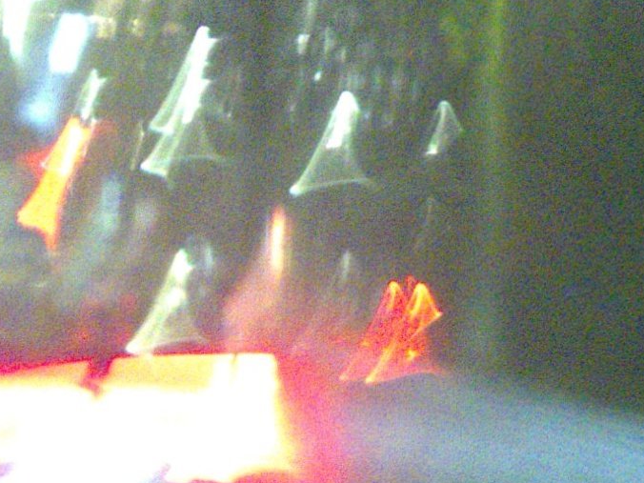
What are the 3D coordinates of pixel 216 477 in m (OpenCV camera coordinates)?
(-0.43, 0.95, 13.21)

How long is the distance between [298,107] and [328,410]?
2509 centimetres

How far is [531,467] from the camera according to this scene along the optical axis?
25.9 metres

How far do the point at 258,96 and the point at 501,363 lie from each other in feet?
40.5

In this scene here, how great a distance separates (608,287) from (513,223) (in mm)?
19380

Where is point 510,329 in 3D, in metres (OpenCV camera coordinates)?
(1.53, 0.71, 26.56)

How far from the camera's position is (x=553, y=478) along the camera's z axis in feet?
83.1

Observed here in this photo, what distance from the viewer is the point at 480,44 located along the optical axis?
26.6 metres

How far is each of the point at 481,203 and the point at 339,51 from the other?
12.7m

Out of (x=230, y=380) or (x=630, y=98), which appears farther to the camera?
(x=630, y=98)

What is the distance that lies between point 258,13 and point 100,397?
25375mm

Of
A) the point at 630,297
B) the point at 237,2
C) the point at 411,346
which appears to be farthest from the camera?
the point at 630,297

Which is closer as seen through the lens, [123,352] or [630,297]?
[123,352]

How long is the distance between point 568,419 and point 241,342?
27.7 m

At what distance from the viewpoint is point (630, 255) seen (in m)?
45.4

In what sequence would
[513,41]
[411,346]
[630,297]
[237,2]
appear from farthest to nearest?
[630,297]
[237,2]
[513,41]
[411,346]

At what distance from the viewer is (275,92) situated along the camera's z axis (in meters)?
38.3

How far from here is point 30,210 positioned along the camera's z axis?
33640 mm

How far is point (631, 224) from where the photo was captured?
146 feet

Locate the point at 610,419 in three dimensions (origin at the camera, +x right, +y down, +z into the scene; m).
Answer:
(3.57, 2.20, 40.51)

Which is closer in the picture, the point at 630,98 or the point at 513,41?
the point at 513,41

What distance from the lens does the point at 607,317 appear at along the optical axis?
4560 cm

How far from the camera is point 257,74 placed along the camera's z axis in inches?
1489
